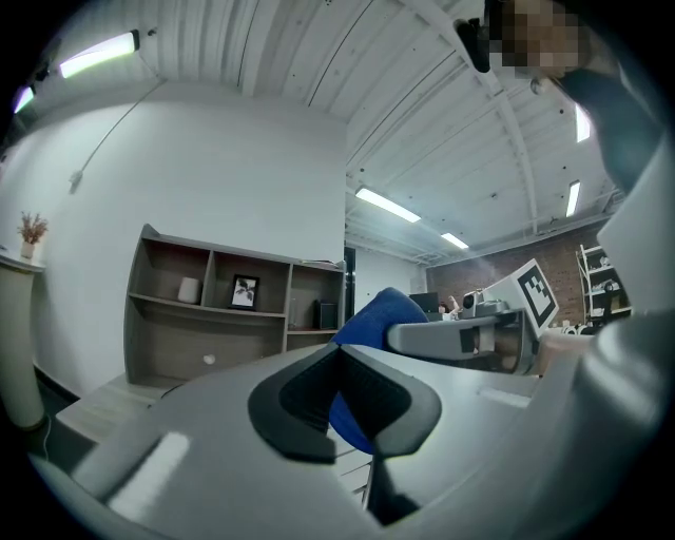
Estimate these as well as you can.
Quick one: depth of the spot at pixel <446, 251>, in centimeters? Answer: The depth is 494.6 centimeters.
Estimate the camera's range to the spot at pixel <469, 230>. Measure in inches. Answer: It's 136.5 inches away.
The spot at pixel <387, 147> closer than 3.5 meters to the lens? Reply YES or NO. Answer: YES
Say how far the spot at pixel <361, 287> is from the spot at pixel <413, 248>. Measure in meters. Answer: Roughly 2.228 meters in a straight line.
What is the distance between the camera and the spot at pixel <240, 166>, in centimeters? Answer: About 80.7 centimeters from the camera.
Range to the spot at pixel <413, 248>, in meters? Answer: Roughly 4.935 meters.
